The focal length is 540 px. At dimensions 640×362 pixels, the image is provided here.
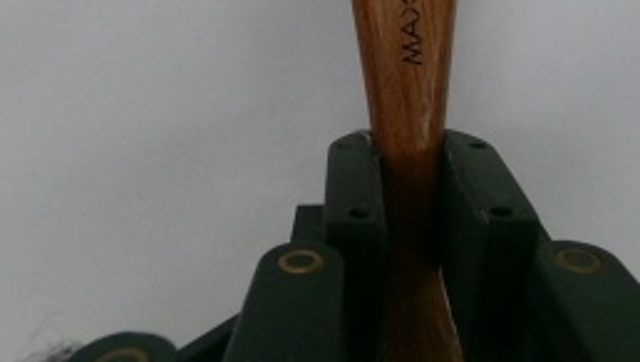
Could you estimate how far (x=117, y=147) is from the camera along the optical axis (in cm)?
13.4

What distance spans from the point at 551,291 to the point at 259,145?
0.270 ft

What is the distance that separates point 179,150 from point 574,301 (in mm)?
98

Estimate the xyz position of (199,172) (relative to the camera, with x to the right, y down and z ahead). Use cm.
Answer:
(-2.9, -0.2, 13.3)

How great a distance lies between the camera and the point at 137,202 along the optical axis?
0.134 m

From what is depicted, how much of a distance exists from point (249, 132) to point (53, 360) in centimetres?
7.2

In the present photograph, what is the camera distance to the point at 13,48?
136 mm

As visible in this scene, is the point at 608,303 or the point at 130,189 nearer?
the point at 608,303

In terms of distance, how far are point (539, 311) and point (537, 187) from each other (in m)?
0.066

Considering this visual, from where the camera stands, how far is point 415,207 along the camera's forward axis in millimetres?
95

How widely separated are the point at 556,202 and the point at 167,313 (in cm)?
9.8

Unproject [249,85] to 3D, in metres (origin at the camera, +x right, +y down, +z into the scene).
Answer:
(-0.017, -0.024, 0.132)

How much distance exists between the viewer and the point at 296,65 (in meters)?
0.131

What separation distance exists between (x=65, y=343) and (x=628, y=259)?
0.137 m

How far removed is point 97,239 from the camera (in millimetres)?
134

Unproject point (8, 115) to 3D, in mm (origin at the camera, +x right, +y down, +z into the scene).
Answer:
(-77, -16, 136)

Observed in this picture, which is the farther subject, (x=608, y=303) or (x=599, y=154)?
(x=599, y=154)

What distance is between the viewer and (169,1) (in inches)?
5.25

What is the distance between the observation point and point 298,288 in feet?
0.218

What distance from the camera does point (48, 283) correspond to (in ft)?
0.444

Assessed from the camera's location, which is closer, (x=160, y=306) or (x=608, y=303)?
(x=608, y=303)
